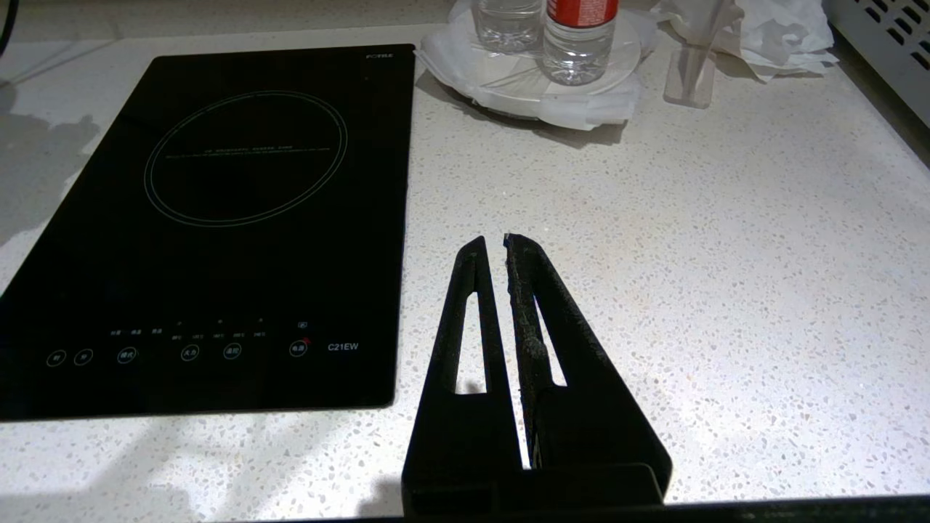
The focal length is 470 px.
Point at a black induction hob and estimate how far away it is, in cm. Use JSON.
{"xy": [201, 296], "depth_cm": 35.7}
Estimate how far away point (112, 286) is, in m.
0.366
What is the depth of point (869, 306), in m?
0.342
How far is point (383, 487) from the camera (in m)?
0.282
